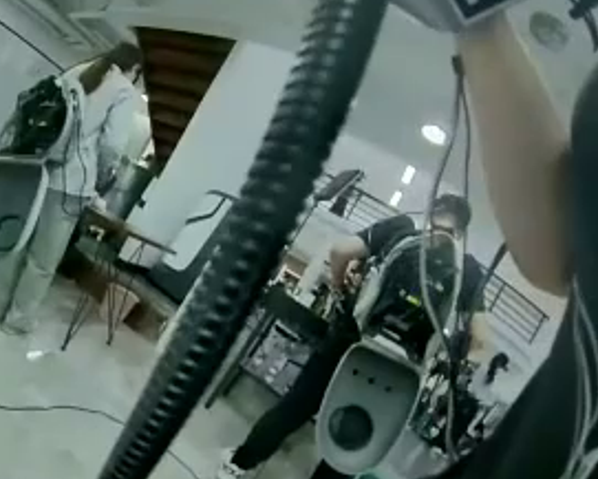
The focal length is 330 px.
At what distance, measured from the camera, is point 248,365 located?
2.059 m

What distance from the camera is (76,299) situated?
2.009 m

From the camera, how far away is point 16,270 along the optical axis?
3.724ft

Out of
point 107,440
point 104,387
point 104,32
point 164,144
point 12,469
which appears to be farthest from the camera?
point 164,144

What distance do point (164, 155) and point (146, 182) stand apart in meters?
0.969

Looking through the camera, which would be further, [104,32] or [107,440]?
[104,32]

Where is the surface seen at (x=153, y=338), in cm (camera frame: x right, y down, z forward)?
(-101.8, 71.1, 219.3)

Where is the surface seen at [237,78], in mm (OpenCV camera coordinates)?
(-430, -1382, 2864)

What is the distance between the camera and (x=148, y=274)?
2745 millimetres

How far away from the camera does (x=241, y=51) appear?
2.891m

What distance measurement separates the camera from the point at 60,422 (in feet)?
2.770

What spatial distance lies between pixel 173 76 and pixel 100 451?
382.9cm

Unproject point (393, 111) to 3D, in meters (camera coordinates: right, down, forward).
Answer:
(0.869, -1.114, 3.202)

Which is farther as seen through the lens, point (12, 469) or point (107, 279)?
point (107, 279)

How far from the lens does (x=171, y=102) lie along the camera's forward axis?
3.835 metres

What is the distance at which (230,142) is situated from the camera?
2.844 meters

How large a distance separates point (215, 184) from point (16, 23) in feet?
10.016

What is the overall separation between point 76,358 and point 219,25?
290.3cm

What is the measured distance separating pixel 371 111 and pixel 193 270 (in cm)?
222.8

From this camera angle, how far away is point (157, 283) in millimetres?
2706

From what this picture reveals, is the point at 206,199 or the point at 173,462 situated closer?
the point at 173,462

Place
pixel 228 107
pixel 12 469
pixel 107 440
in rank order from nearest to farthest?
pixel 12 469
pixel 107 440
pixel 228 107

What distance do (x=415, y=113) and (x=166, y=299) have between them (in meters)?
2.606
